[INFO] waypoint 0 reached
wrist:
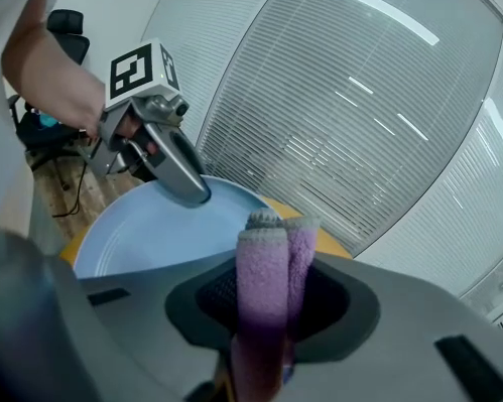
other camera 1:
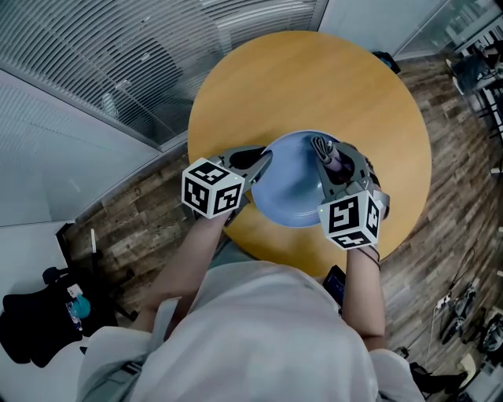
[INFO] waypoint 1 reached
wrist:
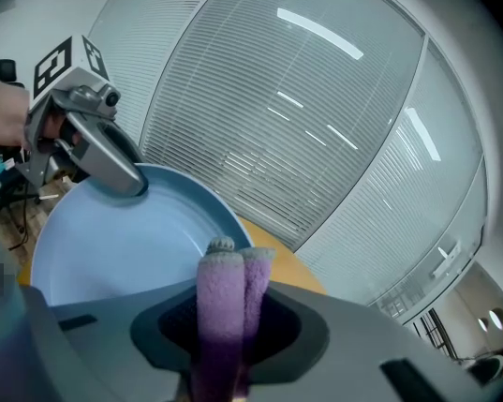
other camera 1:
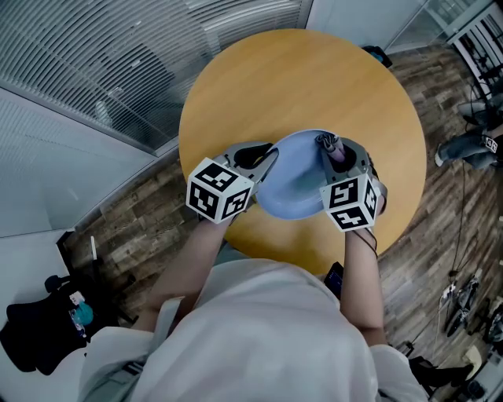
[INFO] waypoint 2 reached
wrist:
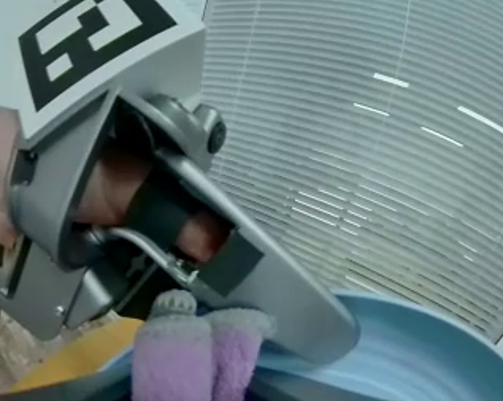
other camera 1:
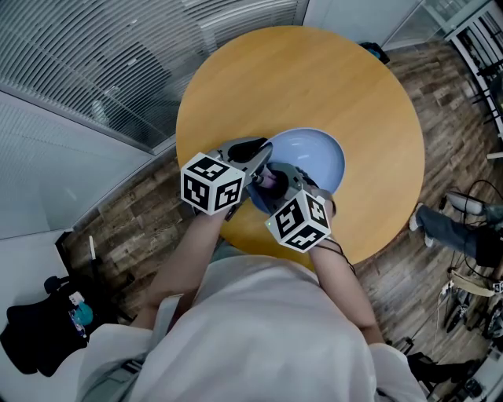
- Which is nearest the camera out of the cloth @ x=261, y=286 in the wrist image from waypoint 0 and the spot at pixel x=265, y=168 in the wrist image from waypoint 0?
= cloth @ x=261, y=286 in the wrist image from waypoint 0
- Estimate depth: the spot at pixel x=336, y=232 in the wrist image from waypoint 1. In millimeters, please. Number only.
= 715
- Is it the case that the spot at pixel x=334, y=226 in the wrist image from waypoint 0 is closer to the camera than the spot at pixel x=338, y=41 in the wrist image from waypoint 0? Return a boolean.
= false
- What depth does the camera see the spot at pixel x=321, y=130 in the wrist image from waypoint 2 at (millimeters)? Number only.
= 614
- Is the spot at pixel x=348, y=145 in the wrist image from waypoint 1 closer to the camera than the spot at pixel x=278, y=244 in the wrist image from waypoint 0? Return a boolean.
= false
